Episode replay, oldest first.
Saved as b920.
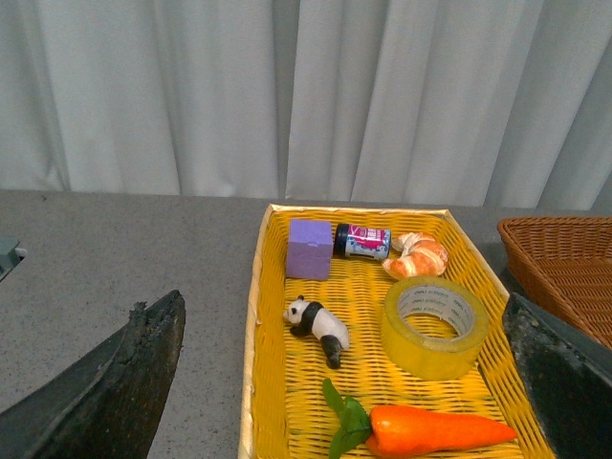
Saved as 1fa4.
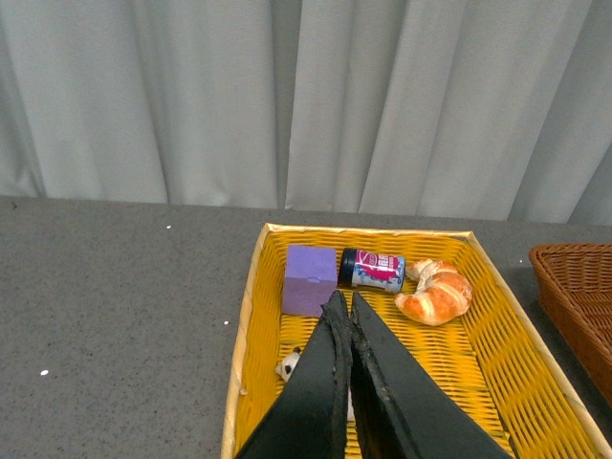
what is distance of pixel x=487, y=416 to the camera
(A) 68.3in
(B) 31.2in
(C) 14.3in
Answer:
C
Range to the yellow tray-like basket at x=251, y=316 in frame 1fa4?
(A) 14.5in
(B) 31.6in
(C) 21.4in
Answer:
A
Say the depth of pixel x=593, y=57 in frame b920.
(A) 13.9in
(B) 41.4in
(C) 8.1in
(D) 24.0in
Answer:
D
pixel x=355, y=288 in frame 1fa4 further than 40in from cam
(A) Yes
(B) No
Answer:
B
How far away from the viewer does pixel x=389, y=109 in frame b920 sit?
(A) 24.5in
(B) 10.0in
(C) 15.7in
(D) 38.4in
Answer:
A
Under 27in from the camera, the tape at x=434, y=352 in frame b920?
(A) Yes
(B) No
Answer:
A
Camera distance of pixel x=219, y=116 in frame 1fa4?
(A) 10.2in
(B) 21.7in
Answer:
B
